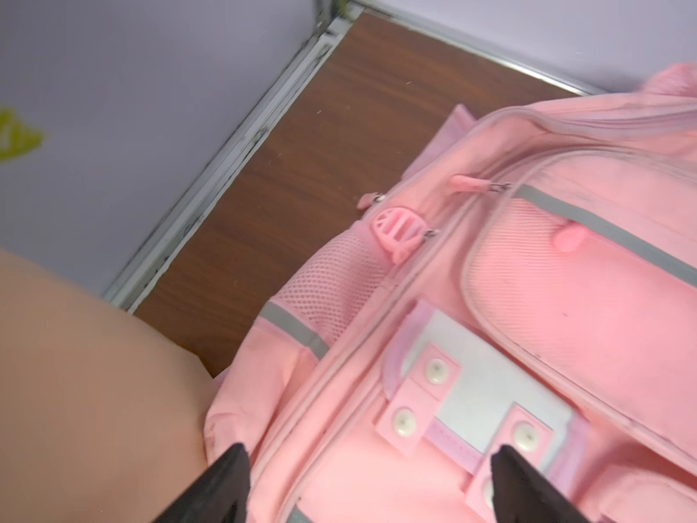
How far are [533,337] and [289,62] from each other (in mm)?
397

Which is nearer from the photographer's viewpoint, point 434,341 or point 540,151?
point 434,341

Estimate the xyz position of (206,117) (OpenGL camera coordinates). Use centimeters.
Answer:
(-15.8, 15.1, -34.0)

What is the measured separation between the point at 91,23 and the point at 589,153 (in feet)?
1.236

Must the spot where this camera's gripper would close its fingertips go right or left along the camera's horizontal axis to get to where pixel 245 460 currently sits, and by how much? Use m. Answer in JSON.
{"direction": "left", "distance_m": 0.037}

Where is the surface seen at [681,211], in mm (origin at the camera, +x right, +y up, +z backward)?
(227, 32, -186)

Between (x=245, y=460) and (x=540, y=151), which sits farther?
(x=540, y=151)

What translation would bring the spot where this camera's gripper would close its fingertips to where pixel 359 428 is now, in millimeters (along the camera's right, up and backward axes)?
(1, -48, -91)

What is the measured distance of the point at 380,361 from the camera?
0.195 meters

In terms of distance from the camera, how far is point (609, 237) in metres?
0.186

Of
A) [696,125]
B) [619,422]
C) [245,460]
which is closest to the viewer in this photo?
[245,460]

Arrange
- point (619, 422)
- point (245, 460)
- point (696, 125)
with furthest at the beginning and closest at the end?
1. point (696, 125)
2. point (619, 422)
3. point (245, 460)

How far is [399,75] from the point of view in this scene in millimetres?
339

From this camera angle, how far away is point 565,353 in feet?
0.575

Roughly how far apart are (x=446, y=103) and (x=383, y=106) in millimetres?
69

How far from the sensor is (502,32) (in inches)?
12.58

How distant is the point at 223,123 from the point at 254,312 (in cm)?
22.9

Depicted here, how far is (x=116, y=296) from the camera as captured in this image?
317 mm

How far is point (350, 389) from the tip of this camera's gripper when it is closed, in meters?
0.107

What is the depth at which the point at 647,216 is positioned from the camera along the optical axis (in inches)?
7.40

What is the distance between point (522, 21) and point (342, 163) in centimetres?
23.6

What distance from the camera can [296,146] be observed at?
0.317 meters

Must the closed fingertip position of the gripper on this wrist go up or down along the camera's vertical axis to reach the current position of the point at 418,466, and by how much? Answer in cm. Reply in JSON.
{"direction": "down", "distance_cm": 6.6}

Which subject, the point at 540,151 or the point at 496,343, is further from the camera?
the point at 540,151

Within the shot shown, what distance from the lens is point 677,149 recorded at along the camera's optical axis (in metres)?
0.208

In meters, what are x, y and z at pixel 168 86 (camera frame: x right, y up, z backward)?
(-0.172, 0.157, -0.295)

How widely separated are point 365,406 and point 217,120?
335 millimetres
